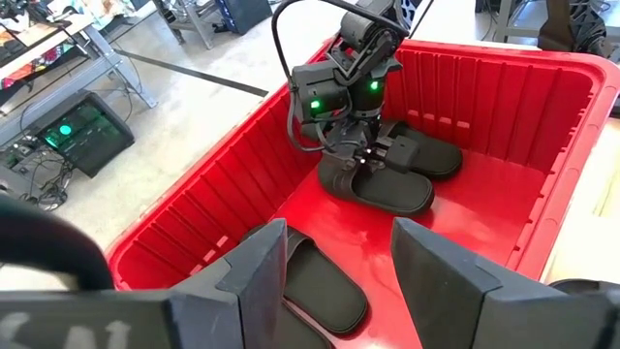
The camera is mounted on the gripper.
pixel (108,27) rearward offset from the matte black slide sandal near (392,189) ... 4.07 metres
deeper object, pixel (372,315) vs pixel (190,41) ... Pixel (190,41)
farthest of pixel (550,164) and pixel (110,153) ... Pixel (110,153)
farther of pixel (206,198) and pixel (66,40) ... Pixel (66,40)
